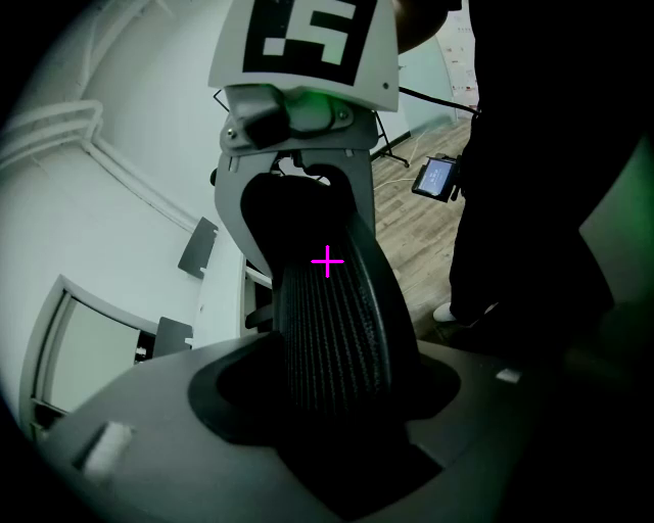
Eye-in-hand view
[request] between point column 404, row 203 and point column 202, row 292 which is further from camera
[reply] point column 404, row 203
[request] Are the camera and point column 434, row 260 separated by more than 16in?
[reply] yes
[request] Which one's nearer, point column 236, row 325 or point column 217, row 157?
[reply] point column 236, row 325
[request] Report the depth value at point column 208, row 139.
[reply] 44.8in
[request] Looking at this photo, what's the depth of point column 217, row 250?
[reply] 51.1in
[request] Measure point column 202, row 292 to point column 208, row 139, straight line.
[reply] 61.1in
